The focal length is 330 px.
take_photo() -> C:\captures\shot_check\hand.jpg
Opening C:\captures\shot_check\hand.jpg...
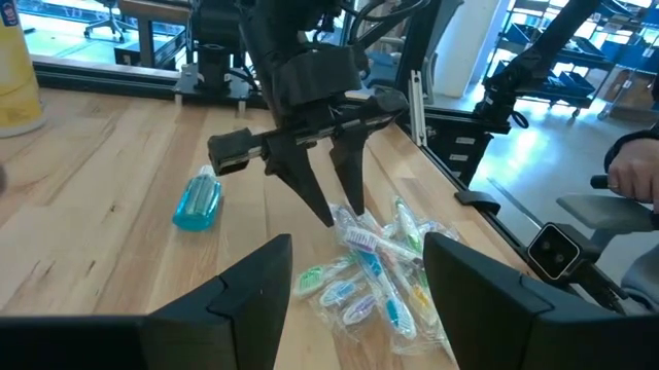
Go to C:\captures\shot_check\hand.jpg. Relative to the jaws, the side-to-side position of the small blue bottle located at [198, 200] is 141 mm left.
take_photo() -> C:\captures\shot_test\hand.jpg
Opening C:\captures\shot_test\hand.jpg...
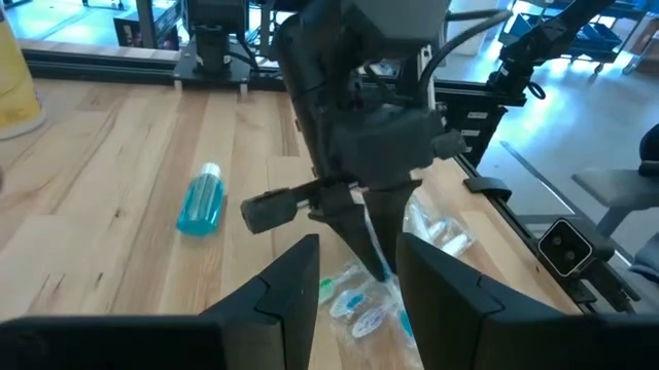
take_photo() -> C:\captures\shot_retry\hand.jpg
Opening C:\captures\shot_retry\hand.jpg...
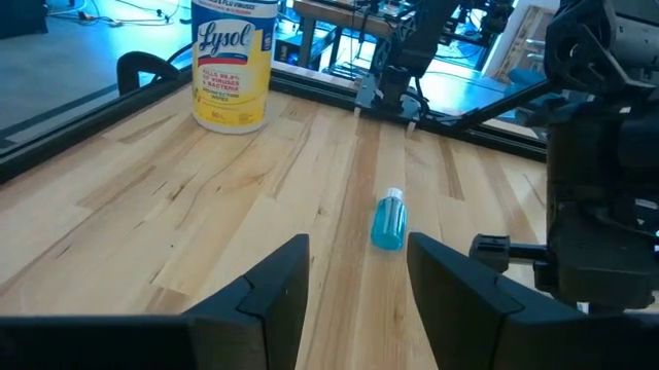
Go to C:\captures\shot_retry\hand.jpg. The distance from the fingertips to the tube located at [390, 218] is 267 mm.
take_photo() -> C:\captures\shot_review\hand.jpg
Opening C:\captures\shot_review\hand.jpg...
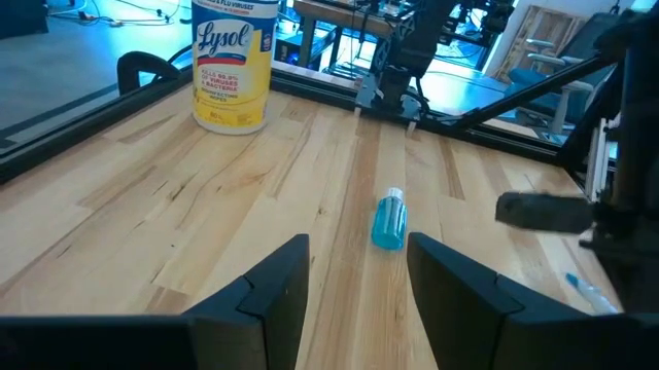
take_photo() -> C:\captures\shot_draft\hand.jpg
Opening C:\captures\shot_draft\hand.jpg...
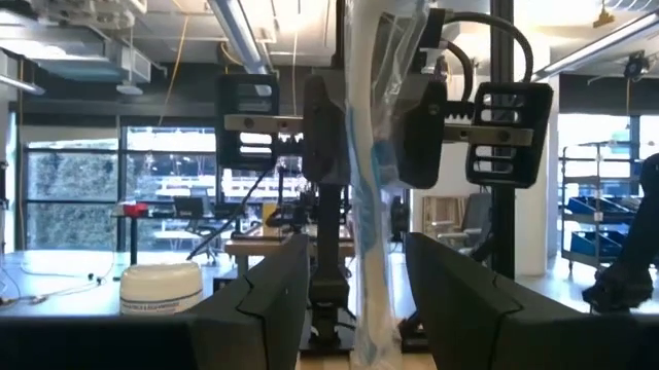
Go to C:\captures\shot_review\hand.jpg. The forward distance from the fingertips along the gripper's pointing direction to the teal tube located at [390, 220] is 237 mm.
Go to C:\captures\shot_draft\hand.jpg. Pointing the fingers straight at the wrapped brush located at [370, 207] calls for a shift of 2 mm right and 12 mm up.
